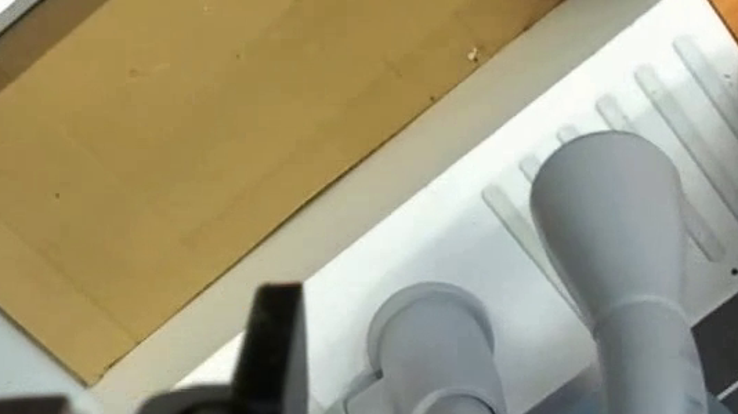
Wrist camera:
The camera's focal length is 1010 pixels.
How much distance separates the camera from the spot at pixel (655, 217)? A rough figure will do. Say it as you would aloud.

Twenty-two centimetres.

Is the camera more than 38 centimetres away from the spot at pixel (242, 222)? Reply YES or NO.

YES.

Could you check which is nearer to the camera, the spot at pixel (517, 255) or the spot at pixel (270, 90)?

The spot at pixel (517, 255).

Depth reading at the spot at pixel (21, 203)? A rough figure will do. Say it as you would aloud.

Forty-nine centimetres.

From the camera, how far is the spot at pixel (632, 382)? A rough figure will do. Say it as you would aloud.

Twenty centimetres.

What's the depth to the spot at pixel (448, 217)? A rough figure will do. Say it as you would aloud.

Forty centimetres.

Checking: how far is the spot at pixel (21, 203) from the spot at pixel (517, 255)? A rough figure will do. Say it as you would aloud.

Twenty-four centimetres.

